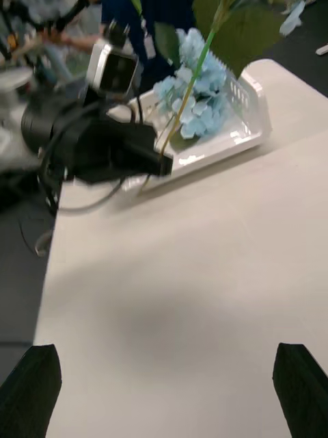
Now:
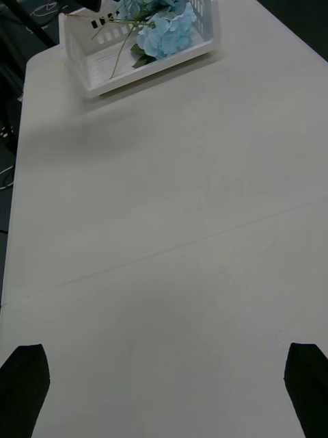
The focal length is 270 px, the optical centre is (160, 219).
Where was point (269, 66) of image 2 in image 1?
out of view
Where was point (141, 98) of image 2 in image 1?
[181, 196]
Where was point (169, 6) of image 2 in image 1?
[210, 97]
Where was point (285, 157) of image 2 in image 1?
out of view
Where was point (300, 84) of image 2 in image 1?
out of view
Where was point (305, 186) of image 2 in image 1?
out of view
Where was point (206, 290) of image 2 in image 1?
out of view
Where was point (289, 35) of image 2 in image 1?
out of view
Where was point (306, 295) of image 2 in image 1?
out of view
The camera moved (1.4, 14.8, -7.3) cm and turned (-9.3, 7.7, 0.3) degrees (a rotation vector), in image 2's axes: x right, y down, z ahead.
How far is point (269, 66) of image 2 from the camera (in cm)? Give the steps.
Match in image 1: out of view, so can't triangulate
Depth ≈ 58.6 cm
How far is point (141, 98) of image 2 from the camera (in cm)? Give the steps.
Match in image 1: (181, 196)
Lens distortion: small
With the camera's turn undone = (181, 196) rotated by (9.3, -7.7, -0.3) degrees = (144, 151)
Parallax in y = 151 - 98 = 53 px
Pixels from centre = 151 - 219 = -68 px
Depth = (focal length * move down - pixels from centre * move ahead) / parallax = (270 * 14.8 - (-68) * (-7.3)) / 53 = (3996 - 496.4) / 53 = 3499.6 / 53 = 66.0 cm
